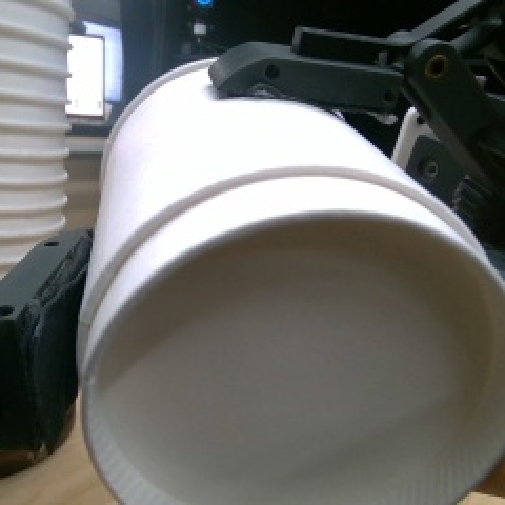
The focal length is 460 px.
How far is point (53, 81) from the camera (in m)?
0.235
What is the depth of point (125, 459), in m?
0.076
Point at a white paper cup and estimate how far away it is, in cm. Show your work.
Position in the image: (304, 354)
Edge pixels: (89, 283), (501, 283)
Span in pixels = 501 - 89 = 412 px
Physical span ~ 5.8 cm
Distance from the camera = focal length * physical span / span in pixels = 460 * 5.8 / 412 = 6.5 cm
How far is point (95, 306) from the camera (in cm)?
6.7
